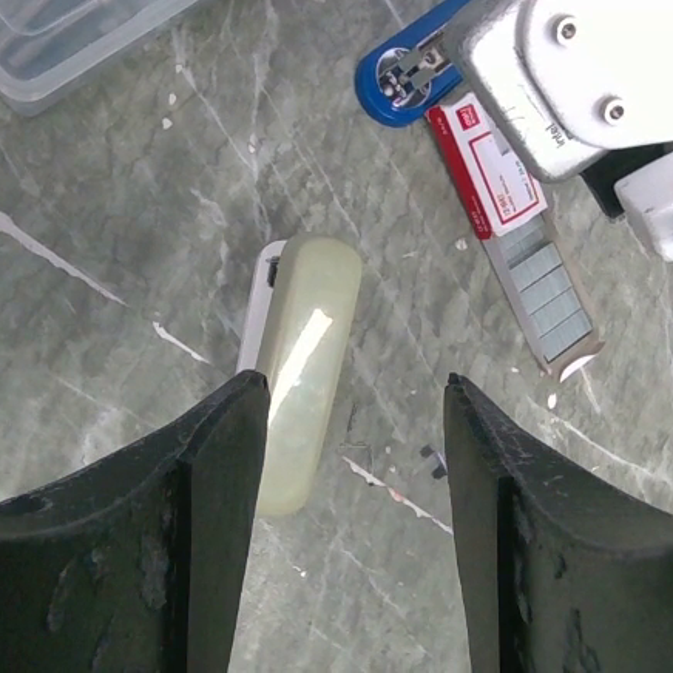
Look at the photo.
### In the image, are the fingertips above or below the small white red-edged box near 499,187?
below

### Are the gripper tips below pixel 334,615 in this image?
no

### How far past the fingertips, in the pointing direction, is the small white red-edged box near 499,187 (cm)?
16.2 cm

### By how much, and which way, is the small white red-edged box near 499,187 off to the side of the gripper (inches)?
right: 2.4 in

